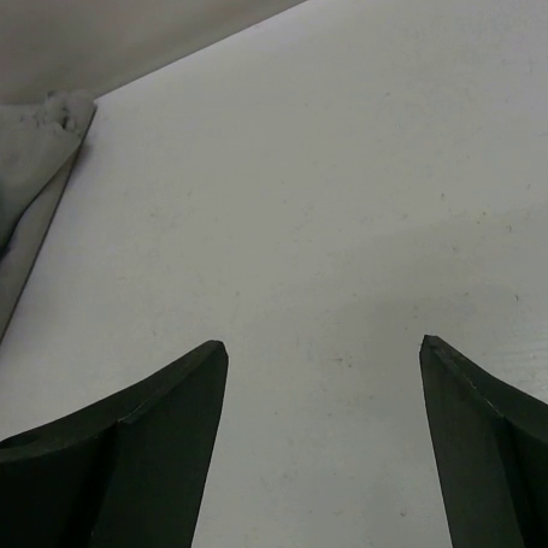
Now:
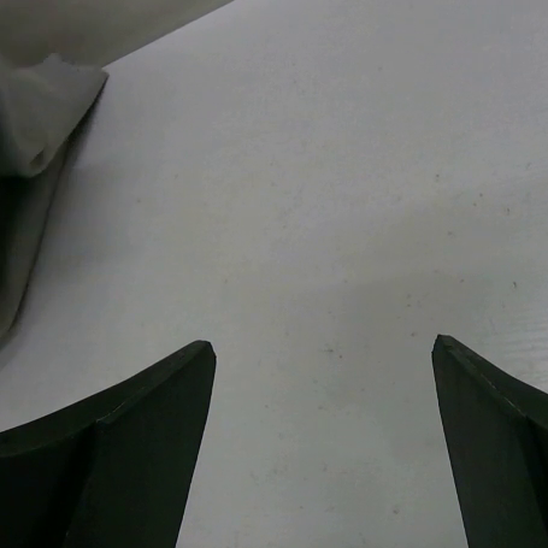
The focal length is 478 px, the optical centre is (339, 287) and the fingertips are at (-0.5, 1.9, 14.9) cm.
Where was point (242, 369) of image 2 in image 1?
[252, 377]
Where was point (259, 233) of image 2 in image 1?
[270, 248]
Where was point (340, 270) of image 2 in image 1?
[349, 283]
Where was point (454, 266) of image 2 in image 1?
[458, 280]
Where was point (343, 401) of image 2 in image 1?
[352, 408]
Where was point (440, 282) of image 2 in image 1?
[445, 295]
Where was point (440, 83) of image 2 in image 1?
[444, 108]
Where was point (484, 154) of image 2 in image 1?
[487, 175]
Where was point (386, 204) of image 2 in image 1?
[392, 221]
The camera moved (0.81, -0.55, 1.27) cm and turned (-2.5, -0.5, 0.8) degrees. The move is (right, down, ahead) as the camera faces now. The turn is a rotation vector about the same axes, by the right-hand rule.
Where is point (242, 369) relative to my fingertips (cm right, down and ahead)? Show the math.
Same point in image 1: (252, 377)
Lens distortion: small
With the camera's turn undone = (252, 377) rotated by (2.5, 0.5, -0.8) degrees = (258, 357)
Parallax in x = 258 − 242 = 16 px
Pixels from centre = 258 − 339 = -81 px
Depth = (focal length × move right − pixels from centre × move ahead) ÷ parallax = (478 × 0.81 − (-81) × 1.27) ÷ 16 = (387.18 − (-102.87)) ÷ 16 = 490.05 ÷ 16 = 30.6 cm
Right of the camera = (x − centre x) × depth ÷ focal length = (242 − 339) × 30.6 ÷ 478 = -6.2 cm
Down from the camera = (y − centre y) × depth ÷ focal length = (369 − 287) × 30.6 ÷ 478 = 5.2 cm
From the fingertips = (right, down, depth) − fingertips = (-6.2, 5.2, 30.6) − (-0.5, 1.9, 14.9) = (-5.7, 3.3, 15.7) cm
Would closing now pinch that exact spot? no
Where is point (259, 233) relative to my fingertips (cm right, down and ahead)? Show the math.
Same point in image 1: (270, 248)
Lens distortion: small
With the camera's turn undone = (270, 248) rotated by (2.5, 0.5, -0.8) degrees = (273, 228)
Parallax in x = 273 − 259 = 14 px
Pixels from centre = 273 − 339 = -66 px
Depth = (focal length × move right − pixels from centre × move ahead) ÷ parallax = (478 × 0.81 − (-66) × 1.27) ÷ 14 = (387.18 − (-83.82)) ÷ 14 = 471 ÷ 14 = 33.6 cm
Right of the camera = (x − centre x) × depth ÷ focal length = (259 − 339) × 33.6 ÷ 478 = -5.6 cm
Down from the camera = (y − centre y) × depth ÷ focal length = (233 − 287) × 33.6 ÷ 478 = -3.8 cm
From the fingertips = (right, down, depth) − fingertips = (-5.6, -3.8, 33.6) − (-0.5, 1.9, 14.9) = (-5.1, -5.7, 18.7) cm
Would closing now pinch that exact spot? no
